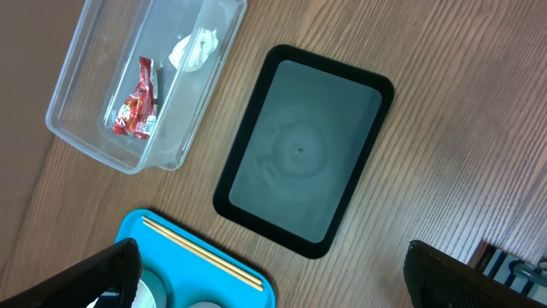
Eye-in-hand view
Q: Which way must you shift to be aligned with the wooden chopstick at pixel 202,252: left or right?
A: left
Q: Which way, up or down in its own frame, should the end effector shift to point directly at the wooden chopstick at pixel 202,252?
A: down
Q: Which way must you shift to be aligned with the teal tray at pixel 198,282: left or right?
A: left
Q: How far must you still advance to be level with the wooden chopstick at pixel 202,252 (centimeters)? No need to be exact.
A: about 28 cm
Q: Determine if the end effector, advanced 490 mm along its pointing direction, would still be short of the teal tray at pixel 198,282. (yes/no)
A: no
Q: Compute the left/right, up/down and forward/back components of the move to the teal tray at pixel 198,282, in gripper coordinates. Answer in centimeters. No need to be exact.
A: left: 13 cm, down: 33 cm and forward: 26 cm
